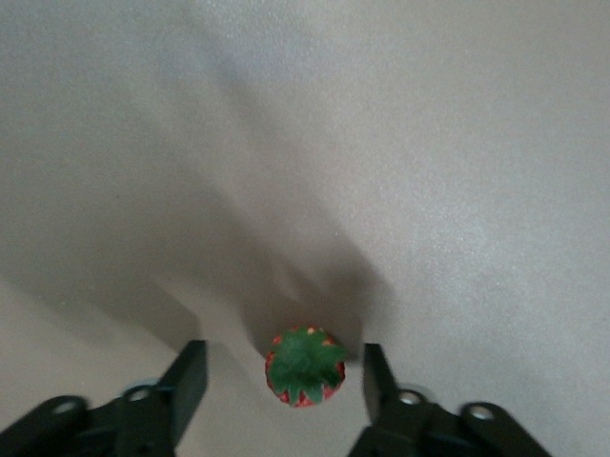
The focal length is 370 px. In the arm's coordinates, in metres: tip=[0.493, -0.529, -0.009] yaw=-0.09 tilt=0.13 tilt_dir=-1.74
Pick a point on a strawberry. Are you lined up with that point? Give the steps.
Strawberry: pixel (305, 366)
Going straight down, the gripper lands at: (284, 372)
Gap right in the picture ≈ 0.010 m
Gap up in the picture ≈ 0.011 m
Picture right, in the arm's axes = (cos(yaw), sin(yaw)) = (cos(-0.09), sin(-0.09)) = (0.996, -0.090)
Picture up, in the arm's axes = (-sin(yaw), cos(yaw)) = (0.090, 0.996)
Move = gap right * picture right + gap up * picture up = 0.010 * (0.996, -0.090) + 0.011 * (0.090, 0.996) = (0.011, 0.010) m
Goal = tip + move = (0.493, -0.529) + (0.011, 0.010) = (0.504, -0.519) m
Length of the move = sqrt(0.011^2 + 0.010^2) = 0.015 m
Lined up (within 0.02 m)? 0.015 < 0.02, so yes
